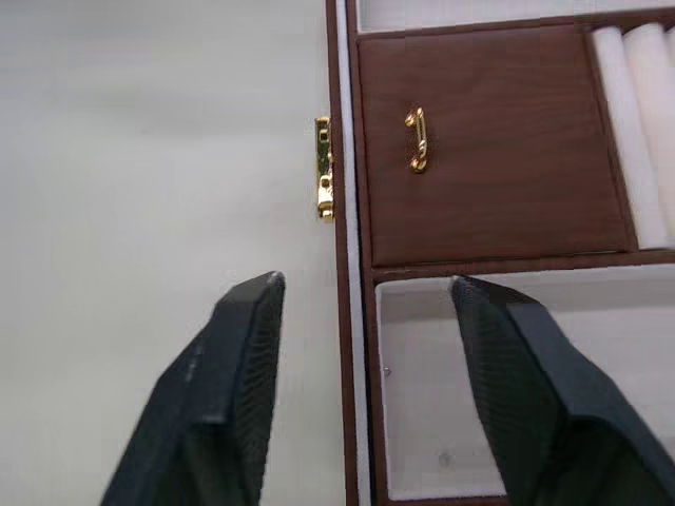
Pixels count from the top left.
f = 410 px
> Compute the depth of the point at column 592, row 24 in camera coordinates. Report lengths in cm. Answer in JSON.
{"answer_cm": 14}
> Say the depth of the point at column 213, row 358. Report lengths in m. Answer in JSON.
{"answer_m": 0.06}
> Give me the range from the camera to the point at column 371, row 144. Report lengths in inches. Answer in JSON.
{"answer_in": 5}
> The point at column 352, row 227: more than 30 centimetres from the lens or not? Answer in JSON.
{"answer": false}
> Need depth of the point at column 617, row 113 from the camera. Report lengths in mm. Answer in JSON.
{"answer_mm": 130}
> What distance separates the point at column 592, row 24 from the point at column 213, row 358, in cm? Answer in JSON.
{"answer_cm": 16}
